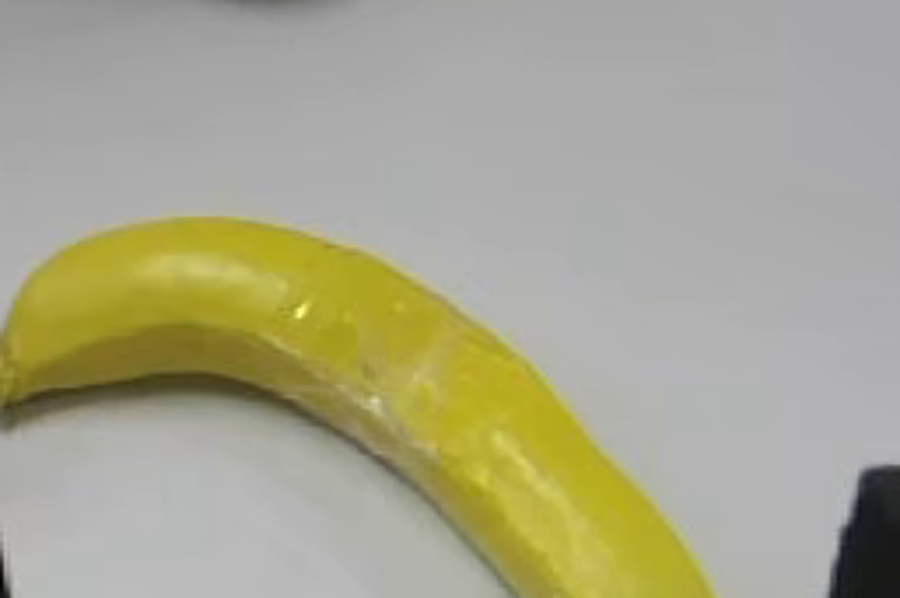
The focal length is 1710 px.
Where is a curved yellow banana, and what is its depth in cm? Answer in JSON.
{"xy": [372, 435], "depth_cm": 35.6}
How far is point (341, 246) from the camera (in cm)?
37.5
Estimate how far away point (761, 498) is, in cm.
36.7
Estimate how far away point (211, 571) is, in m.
0.363
